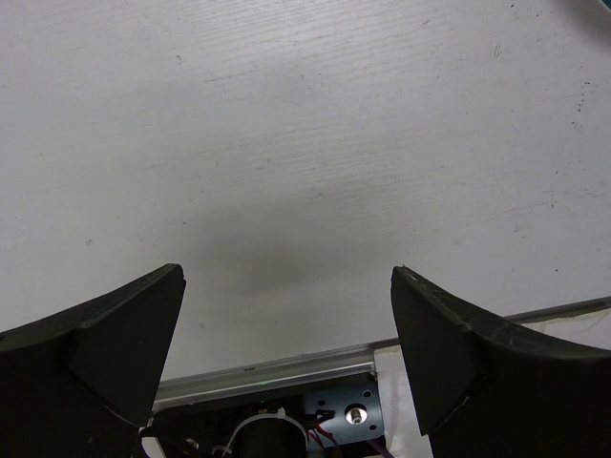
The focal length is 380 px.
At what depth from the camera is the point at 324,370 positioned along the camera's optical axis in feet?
1.034

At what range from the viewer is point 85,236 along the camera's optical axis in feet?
0.874

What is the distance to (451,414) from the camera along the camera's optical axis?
91 mm

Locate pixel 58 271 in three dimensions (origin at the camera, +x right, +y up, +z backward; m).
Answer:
(-0.178, -0.029, -0.276)

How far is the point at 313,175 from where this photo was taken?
0.256 m

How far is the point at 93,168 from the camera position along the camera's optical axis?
249 mm

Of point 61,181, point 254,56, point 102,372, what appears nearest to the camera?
point 102,372

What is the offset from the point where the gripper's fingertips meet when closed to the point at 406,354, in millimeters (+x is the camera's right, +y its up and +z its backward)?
(42, -25, 21)

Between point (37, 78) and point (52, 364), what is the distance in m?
0.226

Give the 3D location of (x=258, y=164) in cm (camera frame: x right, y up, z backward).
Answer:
(-2.7, 4.6, -25.2)

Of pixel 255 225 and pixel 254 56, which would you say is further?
pixel 255 225

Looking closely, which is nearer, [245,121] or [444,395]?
[444,395]

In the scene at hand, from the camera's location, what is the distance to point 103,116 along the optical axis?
0.779 ft

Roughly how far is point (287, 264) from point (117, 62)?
0.172m

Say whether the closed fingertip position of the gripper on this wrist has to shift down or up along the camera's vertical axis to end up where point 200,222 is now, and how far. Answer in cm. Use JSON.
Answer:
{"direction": "up", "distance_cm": 2.4}

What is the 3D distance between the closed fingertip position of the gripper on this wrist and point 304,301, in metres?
0.148

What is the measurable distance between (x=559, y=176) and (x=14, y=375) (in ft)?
1.030

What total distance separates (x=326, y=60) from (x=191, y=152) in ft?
0.343

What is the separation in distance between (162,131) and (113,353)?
18.0 centimetres

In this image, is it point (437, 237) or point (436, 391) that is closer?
point (436, 391)

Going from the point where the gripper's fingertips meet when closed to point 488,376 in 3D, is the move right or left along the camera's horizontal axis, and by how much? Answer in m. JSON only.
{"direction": "right", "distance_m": 0.042}

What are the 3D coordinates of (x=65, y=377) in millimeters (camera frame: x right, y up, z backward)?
(-49, -30, -77)

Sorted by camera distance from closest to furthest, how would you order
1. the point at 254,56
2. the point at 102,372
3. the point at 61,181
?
1. the point at 102,372
2. the point at 254,56
3. the point at 61,181

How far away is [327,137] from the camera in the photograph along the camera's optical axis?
24.7cm

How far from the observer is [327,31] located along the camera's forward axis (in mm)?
224

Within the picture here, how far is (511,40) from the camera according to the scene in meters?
0.229

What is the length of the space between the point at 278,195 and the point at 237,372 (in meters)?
0.159
